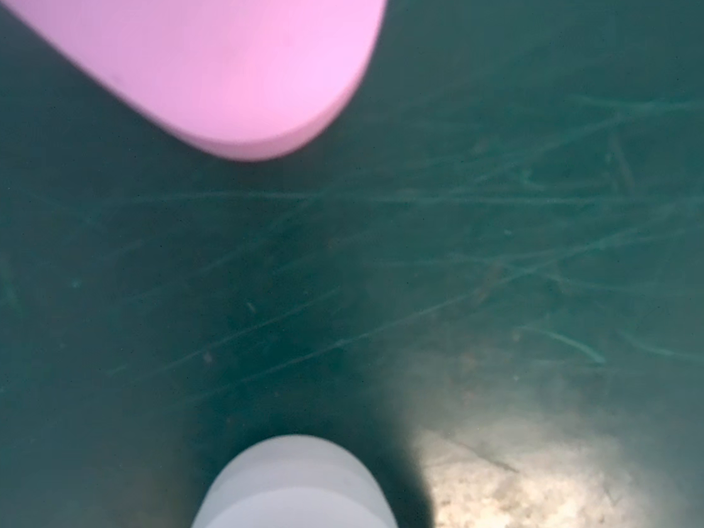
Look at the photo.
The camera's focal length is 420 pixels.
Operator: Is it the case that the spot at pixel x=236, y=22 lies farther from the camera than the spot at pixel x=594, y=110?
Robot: no
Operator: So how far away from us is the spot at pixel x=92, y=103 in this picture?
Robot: about 8.0 cm
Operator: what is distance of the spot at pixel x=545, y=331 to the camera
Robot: about 9.7 cm
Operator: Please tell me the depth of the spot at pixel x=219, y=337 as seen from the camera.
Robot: about 8.7 cm
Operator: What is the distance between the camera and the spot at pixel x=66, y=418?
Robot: about 8.4 cm
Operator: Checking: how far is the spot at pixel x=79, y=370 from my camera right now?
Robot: about 8.4 cm
